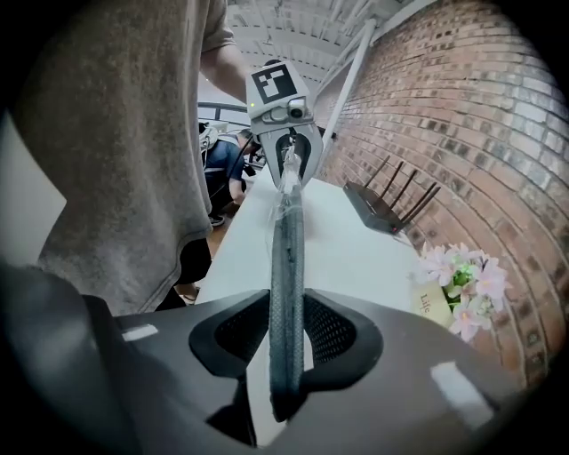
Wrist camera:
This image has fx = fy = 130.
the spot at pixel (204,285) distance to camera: 6 inches
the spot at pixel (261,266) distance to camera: 8 inches
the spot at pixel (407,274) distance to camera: 11 inches
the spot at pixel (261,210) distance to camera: 12 inches
